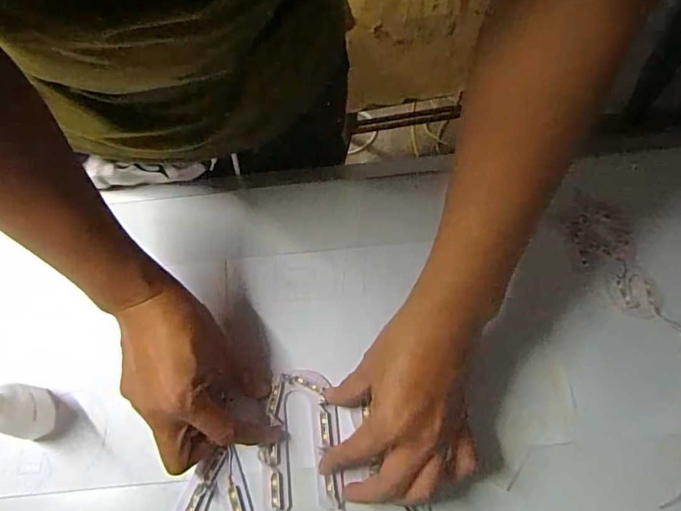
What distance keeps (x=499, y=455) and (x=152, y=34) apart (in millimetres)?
412

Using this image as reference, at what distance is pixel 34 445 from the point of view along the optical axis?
401 millimetres

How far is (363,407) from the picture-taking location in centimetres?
41.7

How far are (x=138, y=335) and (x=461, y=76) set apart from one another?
2.840ft

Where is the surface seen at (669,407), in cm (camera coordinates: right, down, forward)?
(27.2, 12.6, 42.8)

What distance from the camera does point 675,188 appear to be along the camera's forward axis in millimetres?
571

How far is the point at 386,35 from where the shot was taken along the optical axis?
0.92 meters

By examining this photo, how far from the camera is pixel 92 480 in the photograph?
38.8 centimetres

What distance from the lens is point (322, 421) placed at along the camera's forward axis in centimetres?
41.1

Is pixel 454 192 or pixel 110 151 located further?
pixel 110 151

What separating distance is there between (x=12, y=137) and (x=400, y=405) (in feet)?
0.99

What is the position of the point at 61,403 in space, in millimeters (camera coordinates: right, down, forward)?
(-245, 130, 413)

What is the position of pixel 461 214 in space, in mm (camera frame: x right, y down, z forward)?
(80, -27, 331)

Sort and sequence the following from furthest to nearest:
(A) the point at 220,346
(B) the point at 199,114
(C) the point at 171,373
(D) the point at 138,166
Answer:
(D) the point at 138,166, (B) the point at 199,114, (A) the point at 220,346, (C) the point at 171,373

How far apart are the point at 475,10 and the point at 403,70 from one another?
6.55 inches

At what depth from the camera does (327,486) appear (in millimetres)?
393

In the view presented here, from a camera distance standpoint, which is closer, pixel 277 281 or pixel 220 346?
pixel 220 346

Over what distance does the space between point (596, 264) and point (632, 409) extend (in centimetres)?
12.9

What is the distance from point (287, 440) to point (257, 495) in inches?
1.86

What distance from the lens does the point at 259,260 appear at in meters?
0.47

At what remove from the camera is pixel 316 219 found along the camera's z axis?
48.4 cm

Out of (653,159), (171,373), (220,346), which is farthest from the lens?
(653,159)
